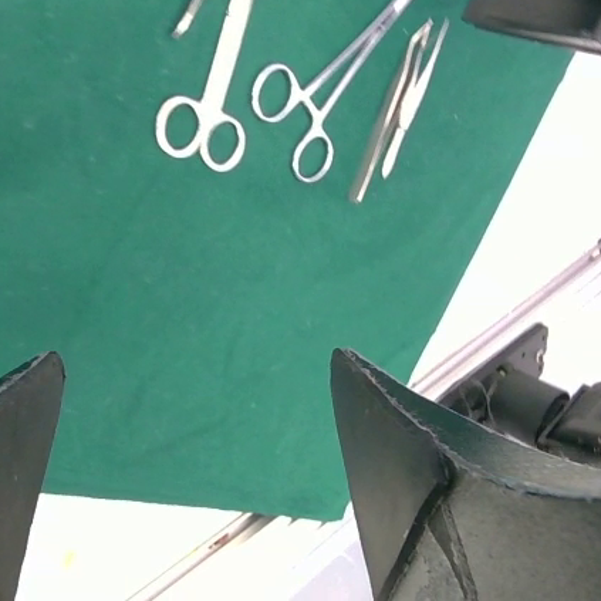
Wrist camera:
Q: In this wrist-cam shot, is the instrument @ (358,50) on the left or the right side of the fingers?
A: right
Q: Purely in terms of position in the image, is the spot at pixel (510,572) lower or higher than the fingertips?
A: lower
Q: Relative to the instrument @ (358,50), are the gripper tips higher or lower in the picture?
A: lower
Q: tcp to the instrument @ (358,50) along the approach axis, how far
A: approximately 22.7 cm
